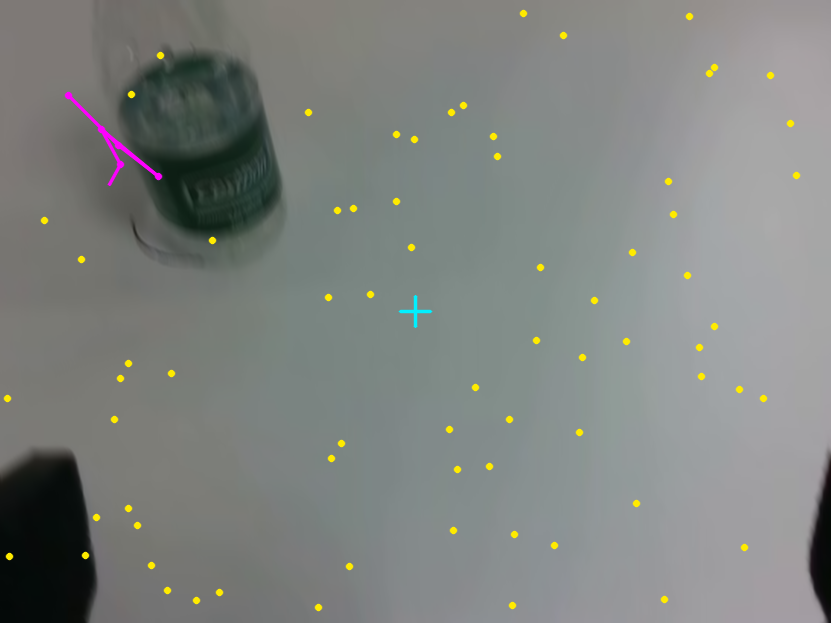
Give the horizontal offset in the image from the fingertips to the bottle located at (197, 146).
left: 4 in

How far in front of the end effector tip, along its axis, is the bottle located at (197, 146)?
11 in

